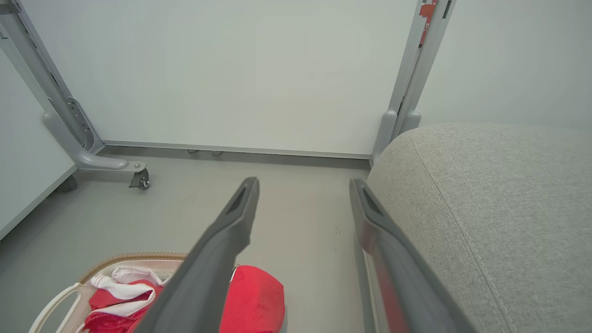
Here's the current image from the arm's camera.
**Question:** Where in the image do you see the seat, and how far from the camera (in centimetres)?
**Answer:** column 485, row 194, 24.6 centimetres

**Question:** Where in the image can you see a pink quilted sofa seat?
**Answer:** Not found

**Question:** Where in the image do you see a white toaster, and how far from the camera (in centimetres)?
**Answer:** Not found

